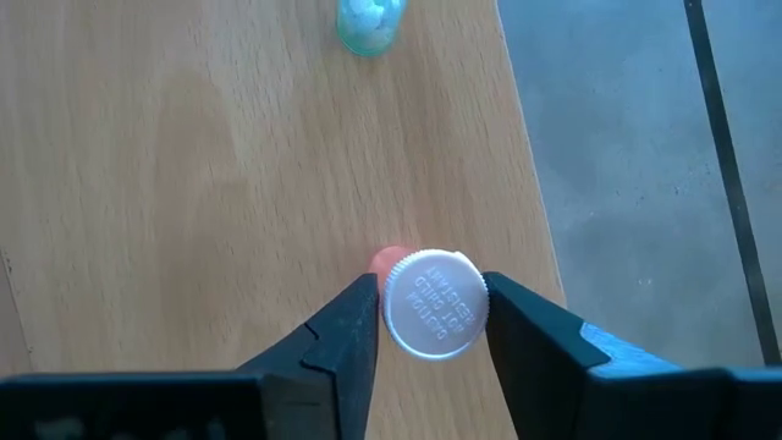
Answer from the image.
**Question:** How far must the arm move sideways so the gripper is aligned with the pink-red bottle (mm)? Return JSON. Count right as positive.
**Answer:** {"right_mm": -3}

